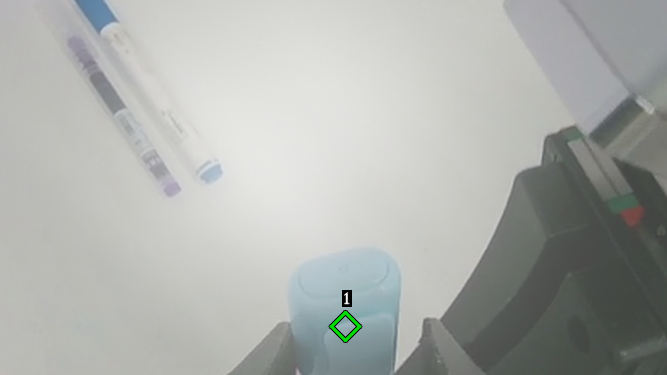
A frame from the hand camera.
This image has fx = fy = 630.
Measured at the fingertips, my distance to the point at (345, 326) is 2.3 cm.
